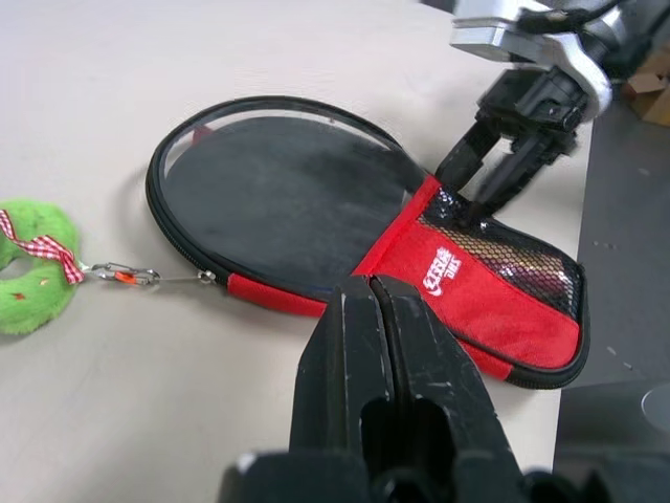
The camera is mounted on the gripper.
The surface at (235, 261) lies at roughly 21 cm from the camera.
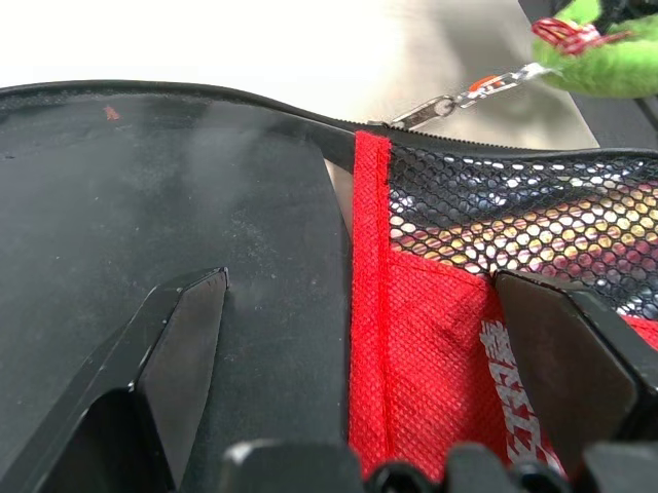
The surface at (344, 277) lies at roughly 11 cm from the camera.
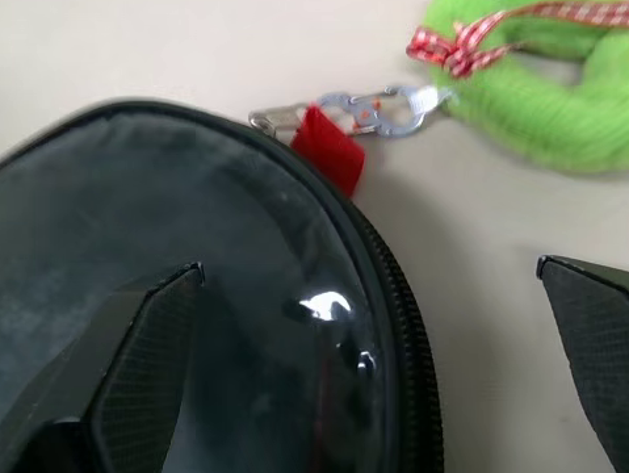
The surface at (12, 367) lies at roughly 12 cm from the camera.
